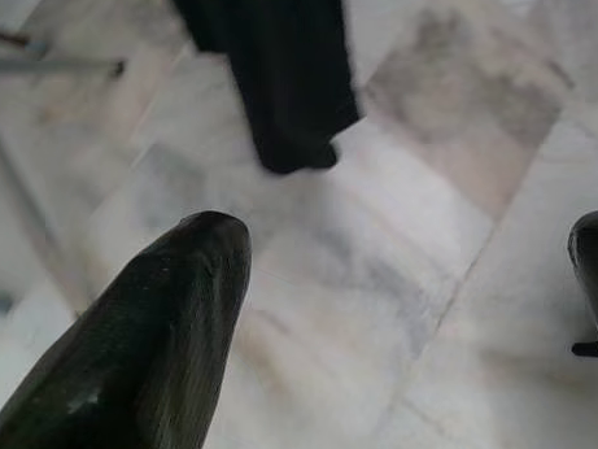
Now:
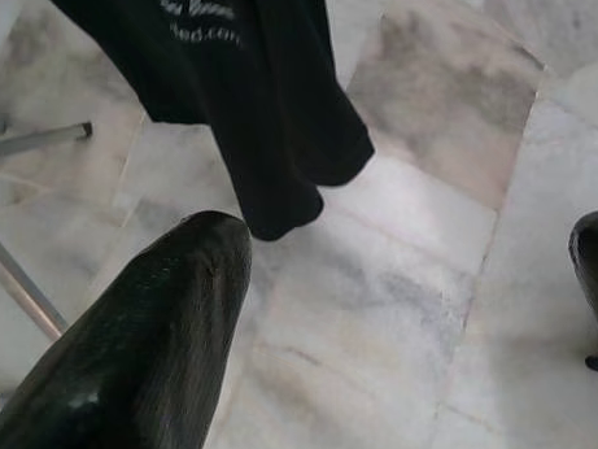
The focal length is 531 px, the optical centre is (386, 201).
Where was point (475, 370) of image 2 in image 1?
[439, 372]
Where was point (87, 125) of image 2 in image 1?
[121, 63]
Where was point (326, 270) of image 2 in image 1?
[315, 245]
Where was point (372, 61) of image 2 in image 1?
[405, 52]
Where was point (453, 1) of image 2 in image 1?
[497, 7]
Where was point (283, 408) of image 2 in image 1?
[245, 368]
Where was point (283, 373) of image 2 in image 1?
[253, 334]
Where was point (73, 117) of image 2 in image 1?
[109, 53]
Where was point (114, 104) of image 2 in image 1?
[150, 48]
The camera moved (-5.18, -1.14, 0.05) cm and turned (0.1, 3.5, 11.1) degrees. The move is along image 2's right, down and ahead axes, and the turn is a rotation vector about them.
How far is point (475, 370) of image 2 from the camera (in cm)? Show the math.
In image 1: (439, 372)
Lens distortion: small
With the camera's turn undone = (439, 372) rotated by (-0.1, -3.5, -11.1) degrees = (438, 362)
Disparity in x = 438 - 475 = -37 px
Pixels from centre = 438 - 386 = 52 px
Depth = (focal length · move right - pixels from centre · move ahead) / disparity = (531 · (-5.18) - 52 · 0.05) / (-37) = (-2750.58 - 2.6) / (-37) = -2753.18 / (-37) = 74.4 cm
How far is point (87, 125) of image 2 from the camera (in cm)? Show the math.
In image 1: (121, 63)
Lens distortion: small
With the camera's turn undone = (121, 63) rotated by (-0.1, -3.5, -11.1) degrees = (57, 118)
Disparity in x = 57 - 87 = -30 px
Pixels from centre = 57 - 386 = -329 px
Depth = (focal length · move right - pixels from centre · move ahead) / disparity = (531 · (-5.18) - (-329) · 0.05) / (-30) = (-2750.58 - (-16.45)) / (-30) = -2734.13 / (-30) = 91.1 cm
